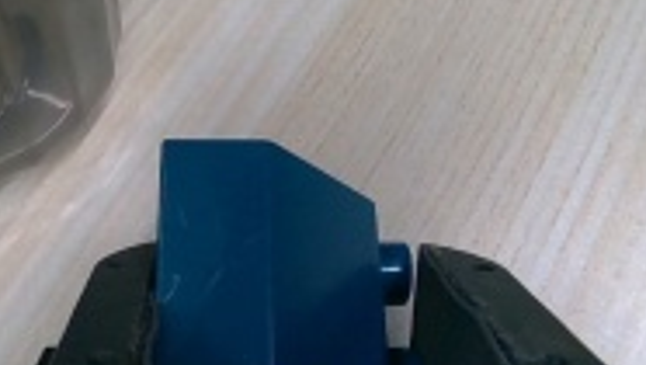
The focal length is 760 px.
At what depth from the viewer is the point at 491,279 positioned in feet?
0.29

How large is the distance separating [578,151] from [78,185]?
0.09 m

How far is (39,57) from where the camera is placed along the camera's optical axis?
137 mm

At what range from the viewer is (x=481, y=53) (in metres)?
0.14

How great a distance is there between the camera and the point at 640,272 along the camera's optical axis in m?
0.12

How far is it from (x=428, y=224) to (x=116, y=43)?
6.6 cm

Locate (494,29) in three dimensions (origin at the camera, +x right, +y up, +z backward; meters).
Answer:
(0.031, 0.028, -0.147)

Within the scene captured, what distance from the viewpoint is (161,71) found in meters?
0.14

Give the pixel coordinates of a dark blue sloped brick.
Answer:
(258, 272)

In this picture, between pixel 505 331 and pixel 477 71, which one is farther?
pixel 477 71

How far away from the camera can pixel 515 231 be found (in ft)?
0.42

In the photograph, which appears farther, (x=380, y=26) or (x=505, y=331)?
(x=380, y=26)

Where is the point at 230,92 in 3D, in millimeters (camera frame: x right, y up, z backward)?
(-17, 16, -137)

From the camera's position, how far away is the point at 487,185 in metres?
0.13

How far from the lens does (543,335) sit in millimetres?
77

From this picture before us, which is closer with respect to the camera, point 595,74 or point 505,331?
point 505,331

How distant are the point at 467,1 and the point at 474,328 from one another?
8.5 centimetres

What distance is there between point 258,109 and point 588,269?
0.06 meters
